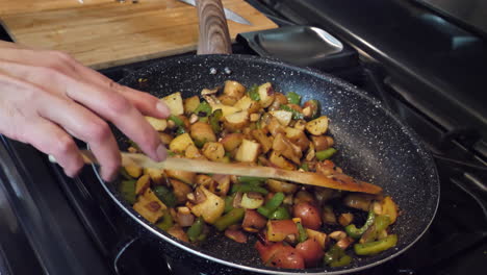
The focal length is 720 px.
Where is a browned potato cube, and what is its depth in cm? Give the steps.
Location: (181, 175)
Edge pixels: (165, 172), (194, 178)
Apparent size = √((194 - 165)² + (178 - 172)²) = 30 px
Physical size ≈ 2.3 cm
Distance from the camera = focal length × physical size / apparent size = 720 × 2.3 / 30 = 55.2 cm
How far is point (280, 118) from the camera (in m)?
0.667
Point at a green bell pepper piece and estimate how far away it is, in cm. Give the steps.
Location: (376, 246)
Edge pixels: (355, 252), (396, 240)
Apparent size = √((396 - 355)² + (252 - 240)²) = 43 px
Physical size ≈ 3.3 cm
Distance from the camera = focal length × physical size / apparent size = 720 × 3.3 / 43 = 55.3 cm
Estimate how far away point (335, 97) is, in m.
0.685
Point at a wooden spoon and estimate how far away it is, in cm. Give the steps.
Location: (246, 172)
Edge pixels: (49, 156), (380, 188)
Apparent size = √((380 - 49)² + (188 - 156)²) = 333 px
Physical size ≈ 25.6 cm
Distance from the camera = focal length × physical size / apparent size = 720 × 25.6 / 333 = 55.4 cm
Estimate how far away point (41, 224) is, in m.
0.543
